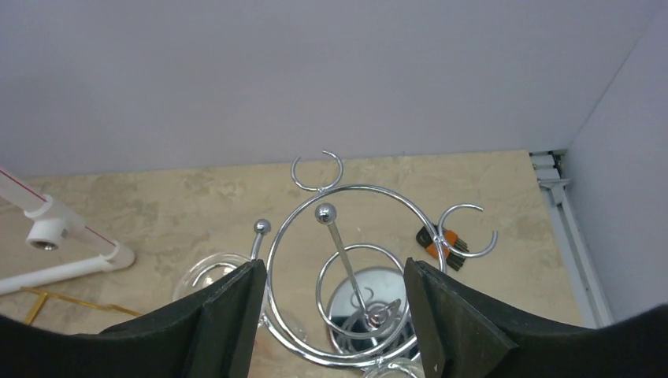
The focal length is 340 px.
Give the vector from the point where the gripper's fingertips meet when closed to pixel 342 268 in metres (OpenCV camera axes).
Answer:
(0.005, 0.085, 0.366)

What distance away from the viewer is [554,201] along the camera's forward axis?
1.745ft

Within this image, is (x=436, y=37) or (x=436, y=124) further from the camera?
(x=436, y=124)

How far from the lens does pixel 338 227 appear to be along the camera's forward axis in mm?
552

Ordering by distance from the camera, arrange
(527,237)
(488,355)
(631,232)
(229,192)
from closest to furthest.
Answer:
(488,355) → (631,232) → (527,237) → (229,192)

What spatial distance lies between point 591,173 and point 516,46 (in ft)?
0.773

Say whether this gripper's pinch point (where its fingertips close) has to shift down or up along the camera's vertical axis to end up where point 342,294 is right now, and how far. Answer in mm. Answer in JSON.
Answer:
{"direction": "down", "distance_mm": 114}

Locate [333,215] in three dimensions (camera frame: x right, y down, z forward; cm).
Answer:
(-0.4, 1.3, 21.3)

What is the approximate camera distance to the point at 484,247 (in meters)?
0.499

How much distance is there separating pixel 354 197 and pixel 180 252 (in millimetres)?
307

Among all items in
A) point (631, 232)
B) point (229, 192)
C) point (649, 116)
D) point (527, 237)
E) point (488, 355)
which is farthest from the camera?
point (229, 192)

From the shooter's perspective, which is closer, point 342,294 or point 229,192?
point 342,294

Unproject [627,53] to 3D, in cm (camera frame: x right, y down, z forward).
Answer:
(35.9, -17.6, 42.3)

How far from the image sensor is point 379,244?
1.720ft

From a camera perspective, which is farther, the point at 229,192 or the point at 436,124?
the point at 229,192

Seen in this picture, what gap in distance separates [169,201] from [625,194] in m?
0.715

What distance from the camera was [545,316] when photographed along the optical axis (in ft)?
1.435

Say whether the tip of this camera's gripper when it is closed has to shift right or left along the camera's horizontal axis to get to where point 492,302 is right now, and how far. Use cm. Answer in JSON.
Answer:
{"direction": "right", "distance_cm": 4.2}

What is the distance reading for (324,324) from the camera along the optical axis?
474 mm

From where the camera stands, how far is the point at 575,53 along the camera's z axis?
16.87 inches

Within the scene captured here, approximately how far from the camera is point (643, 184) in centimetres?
40.7

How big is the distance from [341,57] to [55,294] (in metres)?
0.596

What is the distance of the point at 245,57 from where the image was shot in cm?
46.3

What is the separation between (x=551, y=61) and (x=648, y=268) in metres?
0.278

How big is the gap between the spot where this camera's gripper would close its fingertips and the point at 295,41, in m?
0.370

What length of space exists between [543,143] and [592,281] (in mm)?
228

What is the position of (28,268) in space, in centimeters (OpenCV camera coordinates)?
(-55.4, 13.2, 60.1)
